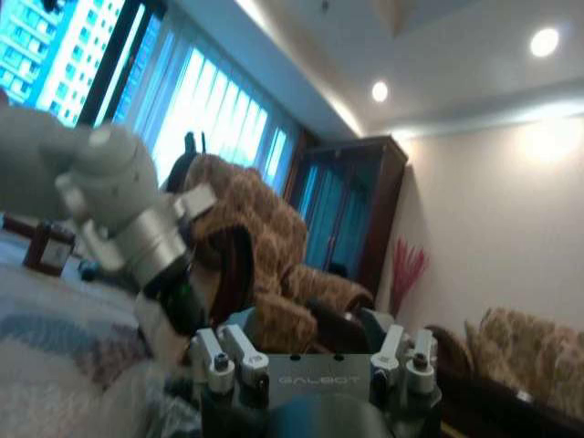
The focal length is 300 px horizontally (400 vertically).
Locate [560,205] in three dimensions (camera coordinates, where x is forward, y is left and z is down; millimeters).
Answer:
(2336, -2114, -102)

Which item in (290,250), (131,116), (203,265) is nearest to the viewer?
(203,265)

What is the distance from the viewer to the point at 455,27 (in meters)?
2.52

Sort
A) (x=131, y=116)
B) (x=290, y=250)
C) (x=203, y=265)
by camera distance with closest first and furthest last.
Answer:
(x=203, y=265)
(x=290, y=250)
(x=131, y=116)

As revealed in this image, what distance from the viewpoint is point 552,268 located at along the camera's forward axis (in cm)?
225.8

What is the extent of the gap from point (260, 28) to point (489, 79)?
2.31 meters

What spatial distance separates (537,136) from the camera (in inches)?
102.79

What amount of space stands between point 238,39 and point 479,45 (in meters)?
2.50

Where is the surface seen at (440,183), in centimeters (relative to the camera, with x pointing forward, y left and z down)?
(316.3, -155.7, -31.6)

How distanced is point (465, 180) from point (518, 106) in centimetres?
66.8

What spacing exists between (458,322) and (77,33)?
167.79 inches

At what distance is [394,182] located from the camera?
11.227 ft

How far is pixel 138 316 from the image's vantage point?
1.76 meters

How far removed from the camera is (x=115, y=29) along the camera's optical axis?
10.388ft

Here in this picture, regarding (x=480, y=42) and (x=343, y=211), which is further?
(x=343, y=211)

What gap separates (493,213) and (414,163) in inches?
39.74

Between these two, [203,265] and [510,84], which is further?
[510,84]

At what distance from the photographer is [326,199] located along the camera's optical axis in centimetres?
387.8

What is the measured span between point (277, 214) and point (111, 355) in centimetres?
118.9

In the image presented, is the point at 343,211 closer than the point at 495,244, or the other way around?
the point at 495,244

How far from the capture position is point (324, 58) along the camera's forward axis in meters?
3.49

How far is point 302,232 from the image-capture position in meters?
2.30

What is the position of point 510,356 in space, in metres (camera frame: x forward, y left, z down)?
(2.011, -1.478, 0.686)
